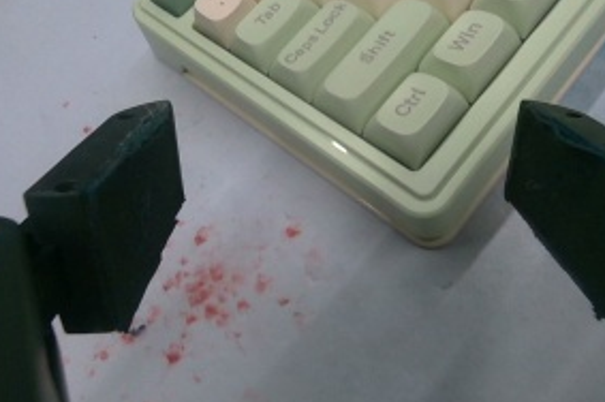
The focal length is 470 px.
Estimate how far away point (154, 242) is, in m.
0.09
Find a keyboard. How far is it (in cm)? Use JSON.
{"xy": [368, 22], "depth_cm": 13.5}
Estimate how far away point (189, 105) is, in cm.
18.2
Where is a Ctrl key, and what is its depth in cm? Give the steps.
Location: (426, 105)
Edge pixels: (387, 153), (444, 83)
Size in pixels = √((444 − 387)² + (153 − 83)²) = 90 px
True size ≈ 2.2 cm
Depth = focal length × true size / size in pixels = 470 × 2.2 / 90 = 11.5 cm
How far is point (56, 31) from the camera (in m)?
0.24
